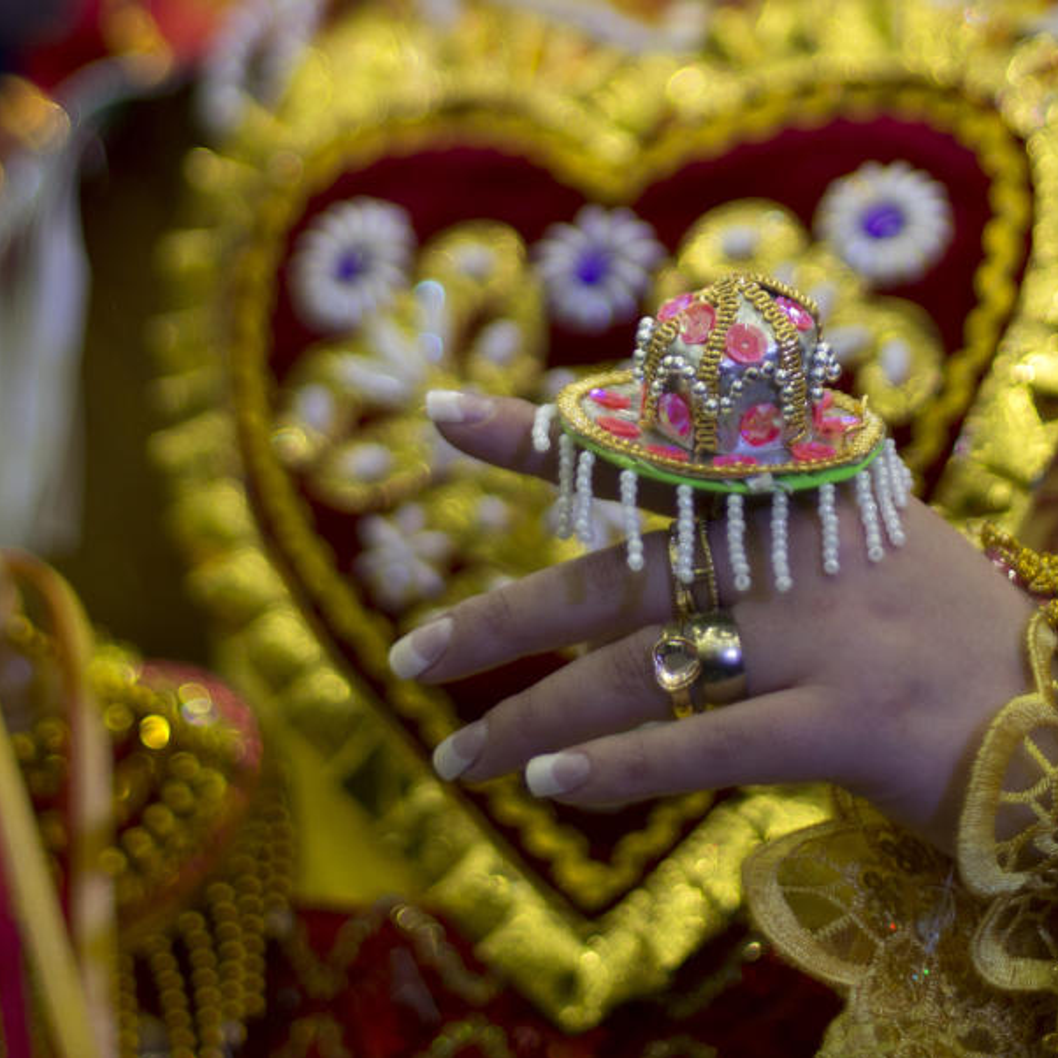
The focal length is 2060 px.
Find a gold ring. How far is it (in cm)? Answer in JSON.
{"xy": [717, 658], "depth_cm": 48.8}
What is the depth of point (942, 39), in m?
0.640
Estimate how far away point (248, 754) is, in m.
0.667
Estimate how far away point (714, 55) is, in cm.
67.9
